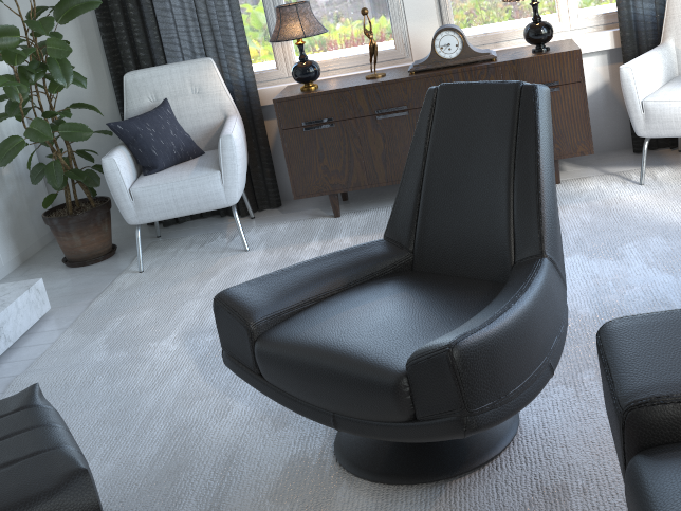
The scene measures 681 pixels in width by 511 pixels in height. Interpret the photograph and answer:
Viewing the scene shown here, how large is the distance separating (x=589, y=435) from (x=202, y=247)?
2.52 m

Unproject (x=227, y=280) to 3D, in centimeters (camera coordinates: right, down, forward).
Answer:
(-45, 10, 387)

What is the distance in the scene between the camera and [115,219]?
5082mm

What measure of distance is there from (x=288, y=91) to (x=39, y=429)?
2624mm

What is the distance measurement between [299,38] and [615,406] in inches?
113

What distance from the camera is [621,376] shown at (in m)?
1.67

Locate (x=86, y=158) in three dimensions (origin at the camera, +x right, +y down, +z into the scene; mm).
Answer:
(-1215, -470, 4572)

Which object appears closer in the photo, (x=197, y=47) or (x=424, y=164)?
(x=424, y=164)

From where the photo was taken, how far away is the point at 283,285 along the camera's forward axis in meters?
2.45

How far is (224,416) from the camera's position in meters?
2.75

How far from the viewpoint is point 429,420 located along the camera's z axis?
1.95m

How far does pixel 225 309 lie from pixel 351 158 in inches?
80.1

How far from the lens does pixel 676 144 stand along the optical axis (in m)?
4.41

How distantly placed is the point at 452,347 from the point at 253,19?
3175 mm

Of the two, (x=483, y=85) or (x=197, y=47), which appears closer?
(x=483, y=85)

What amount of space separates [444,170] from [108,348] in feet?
5.06

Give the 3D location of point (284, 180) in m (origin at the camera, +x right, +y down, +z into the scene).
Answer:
(-0.29, -0.39, 4.88)

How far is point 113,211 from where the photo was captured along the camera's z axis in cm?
507

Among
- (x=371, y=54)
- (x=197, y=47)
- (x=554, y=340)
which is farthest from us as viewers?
(x=197, y=47)

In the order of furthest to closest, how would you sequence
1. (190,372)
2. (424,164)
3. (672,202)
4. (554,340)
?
(672,202) > (190,372) > (424,164) > (554,340)

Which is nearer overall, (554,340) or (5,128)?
(554,340)

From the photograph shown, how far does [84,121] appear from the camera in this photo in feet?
16.1

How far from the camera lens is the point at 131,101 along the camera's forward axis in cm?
450
